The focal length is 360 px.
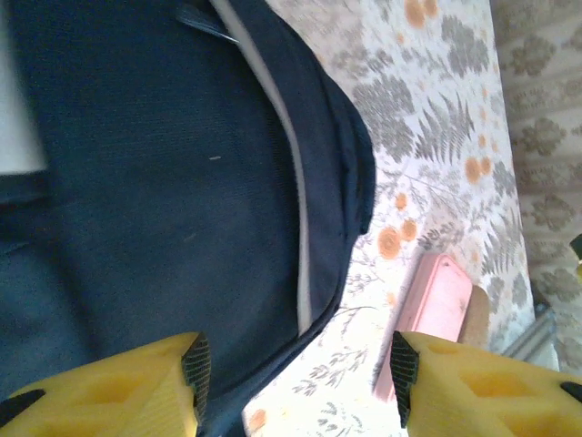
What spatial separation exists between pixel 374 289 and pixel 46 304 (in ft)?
1.07

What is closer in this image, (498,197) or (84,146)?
(84,146)

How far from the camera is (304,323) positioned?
0.751ft

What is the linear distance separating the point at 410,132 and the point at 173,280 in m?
0.37

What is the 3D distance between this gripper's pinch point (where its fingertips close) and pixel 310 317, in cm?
14.2

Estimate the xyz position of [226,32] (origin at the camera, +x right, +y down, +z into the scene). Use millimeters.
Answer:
(-38, -105, 198)

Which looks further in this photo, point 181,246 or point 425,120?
point 425,120

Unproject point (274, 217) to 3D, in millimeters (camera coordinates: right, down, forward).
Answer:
(-12, -1, 222)

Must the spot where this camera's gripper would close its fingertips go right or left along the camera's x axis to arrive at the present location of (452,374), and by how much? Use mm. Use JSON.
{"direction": "right", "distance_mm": 29}

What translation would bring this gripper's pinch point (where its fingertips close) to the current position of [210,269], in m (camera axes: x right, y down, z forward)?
(-0.048, -0.006, 0.103)

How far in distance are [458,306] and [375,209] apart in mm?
176

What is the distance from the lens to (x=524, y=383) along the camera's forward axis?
0.210ft

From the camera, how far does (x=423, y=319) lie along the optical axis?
41.7cm

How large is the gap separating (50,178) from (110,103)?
0.04 m

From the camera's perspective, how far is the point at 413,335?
85 millimetres

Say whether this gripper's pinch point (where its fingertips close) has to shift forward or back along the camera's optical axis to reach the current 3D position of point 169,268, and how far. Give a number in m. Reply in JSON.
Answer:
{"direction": "forward", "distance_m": 0.091}

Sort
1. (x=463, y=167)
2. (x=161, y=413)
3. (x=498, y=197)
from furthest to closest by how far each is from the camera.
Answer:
1. (x=498, y=197)
2. (x=463, y=167)
3. (x=161, y=413)

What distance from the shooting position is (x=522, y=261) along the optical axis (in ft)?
2.04

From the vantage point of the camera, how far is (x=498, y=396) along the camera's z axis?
0.213 feet

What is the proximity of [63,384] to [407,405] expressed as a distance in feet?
0.24

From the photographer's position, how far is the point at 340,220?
264mm

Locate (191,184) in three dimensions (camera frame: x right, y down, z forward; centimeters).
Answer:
(-5.5, -1.9, 19.1)

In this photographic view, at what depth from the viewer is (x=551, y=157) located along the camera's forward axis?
0.62m

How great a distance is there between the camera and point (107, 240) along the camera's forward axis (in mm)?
168

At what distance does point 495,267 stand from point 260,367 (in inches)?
19.58

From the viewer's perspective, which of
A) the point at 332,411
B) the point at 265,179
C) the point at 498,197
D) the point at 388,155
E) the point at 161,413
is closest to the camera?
the point at 161,413

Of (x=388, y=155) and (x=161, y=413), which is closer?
(x=161, y=413)
